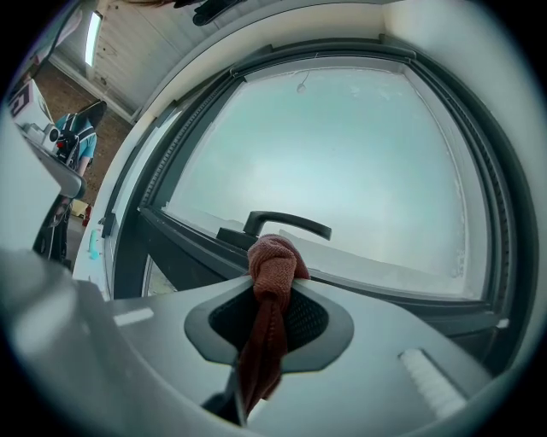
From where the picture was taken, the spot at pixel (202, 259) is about 5.8 inches away.
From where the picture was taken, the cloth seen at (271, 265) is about 3.5 inches away.
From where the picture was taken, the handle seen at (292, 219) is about 6.5 inches away.
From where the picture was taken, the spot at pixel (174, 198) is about 14.6 inches away.
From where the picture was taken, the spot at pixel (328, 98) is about 10.7 inches away.
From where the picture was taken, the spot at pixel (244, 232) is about 7.6 inches away.
